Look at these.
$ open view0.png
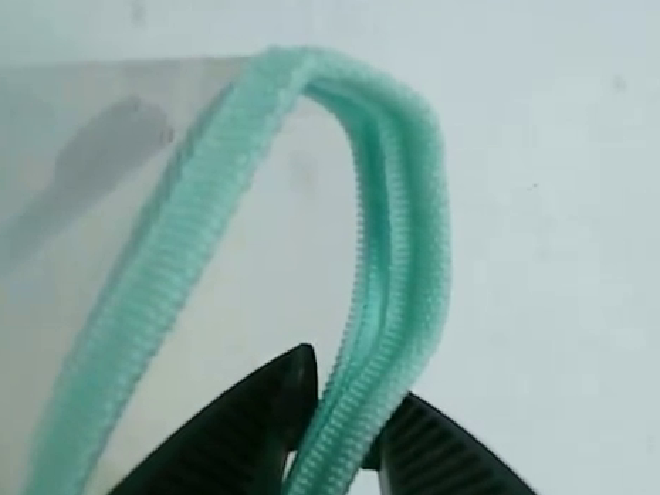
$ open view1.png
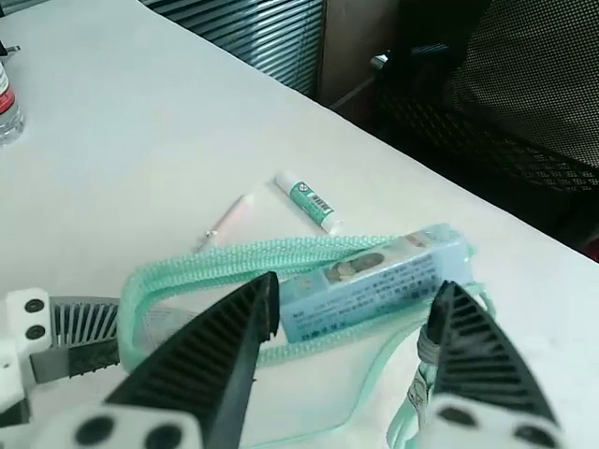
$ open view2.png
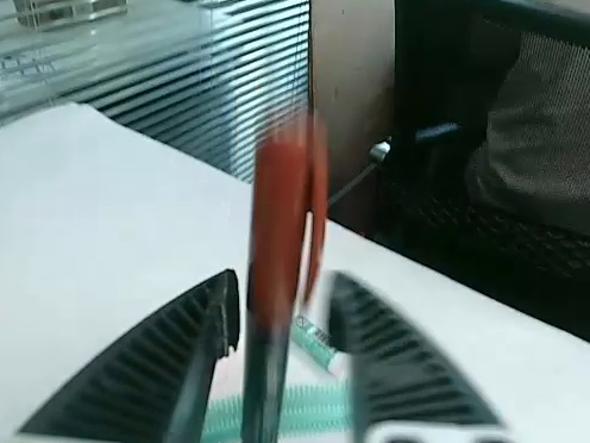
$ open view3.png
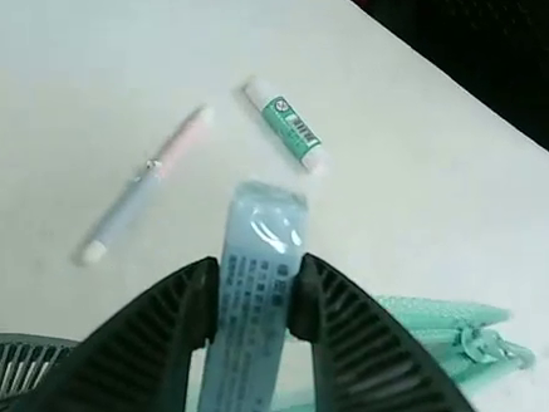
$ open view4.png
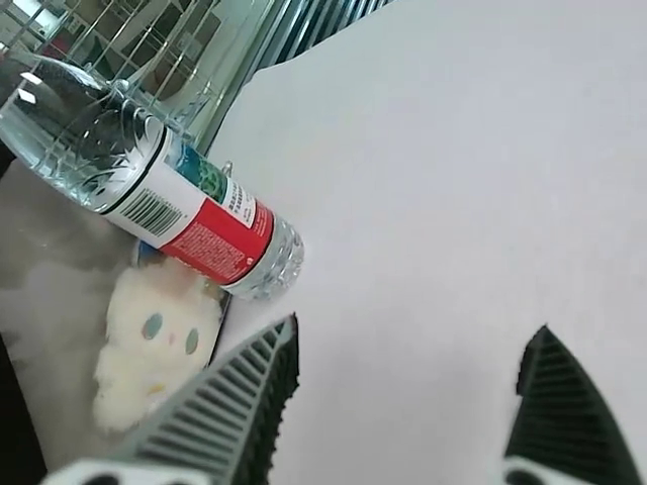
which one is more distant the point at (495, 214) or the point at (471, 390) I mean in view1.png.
The point at (495, 214)
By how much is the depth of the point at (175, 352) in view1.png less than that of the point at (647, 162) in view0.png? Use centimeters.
15.4 centimeters
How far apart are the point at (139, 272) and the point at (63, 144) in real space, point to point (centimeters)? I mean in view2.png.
24.7 centimeters
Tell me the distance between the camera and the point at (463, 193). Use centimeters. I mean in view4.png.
23.4 centimeters
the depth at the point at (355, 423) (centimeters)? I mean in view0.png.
9.6 centimeters
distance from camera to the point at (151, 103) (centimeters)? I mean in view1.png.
47.2 centimeters
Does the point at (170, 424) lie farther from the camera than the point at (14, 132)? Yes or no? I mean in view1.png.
No
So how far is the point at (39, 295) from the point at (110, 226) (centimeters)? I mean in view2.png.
10.0 centimeters
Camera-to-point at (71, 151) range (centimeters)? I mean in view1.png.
41.9 centimeters
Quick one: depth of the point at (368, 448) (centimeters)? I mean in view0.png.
9.5 centimeters
